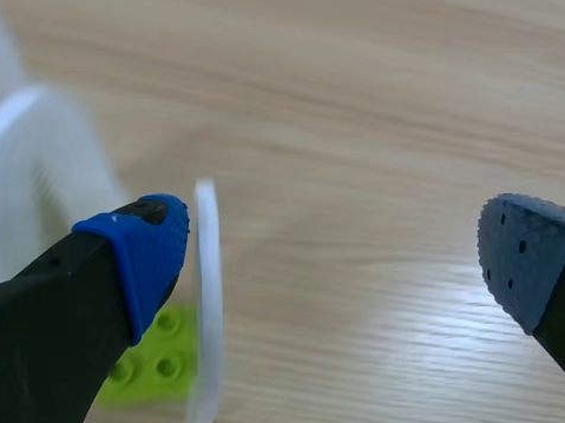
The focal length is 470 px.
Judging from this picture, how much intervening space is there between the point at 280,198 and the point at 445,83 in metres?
0.151

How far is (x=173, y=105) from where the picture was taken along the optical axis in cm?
25.2

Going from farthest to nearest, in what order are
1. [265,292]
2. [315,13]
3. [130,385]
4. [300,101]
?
[315,13], [300,101], [265,292], [130,385]

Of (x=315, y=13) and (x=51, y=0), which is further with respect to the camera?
(x=315, y=13)

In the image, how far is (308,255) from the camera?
22.1 centimetres

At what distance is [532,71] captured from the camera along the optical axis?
0.326m

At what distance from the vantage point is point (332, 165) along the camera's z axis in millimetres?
250

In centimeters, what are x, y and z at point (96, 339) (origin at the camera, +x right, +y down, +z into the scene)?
(-3.5, 2.4, 9.0)

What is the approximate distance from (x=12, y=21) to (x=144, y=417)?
0.230 meters

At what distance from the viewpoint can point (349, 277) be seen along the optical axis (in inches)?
8.60

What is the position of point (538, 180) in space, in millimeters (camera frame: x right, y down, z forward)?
(154, -18, 271)

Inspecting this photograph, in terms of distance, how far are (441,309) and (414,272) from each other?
2.1 cm

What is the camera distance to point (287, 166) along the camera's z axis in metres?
0.244

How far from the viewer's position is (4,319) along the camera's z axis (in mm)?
67

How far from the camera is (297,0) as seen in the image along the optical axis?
1.042ft

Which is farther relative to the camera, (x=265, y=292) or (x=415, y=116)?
(x=415, y=116)

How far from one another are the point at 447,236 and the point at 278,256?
0.091 metres

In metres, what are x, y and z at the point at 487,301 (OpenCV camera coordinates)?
(0.101, 0.044, 0.225)

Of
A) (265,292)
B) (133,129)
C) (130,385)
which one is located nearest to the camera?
(130,385)

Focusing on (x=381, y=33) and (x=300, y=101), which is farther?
(x=381, y=33)

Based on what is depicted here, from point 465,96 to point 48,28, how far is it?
0.848 feet

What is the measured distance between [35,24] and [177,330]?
0.207 m

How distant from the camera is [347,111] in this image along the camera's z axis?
27.2cm
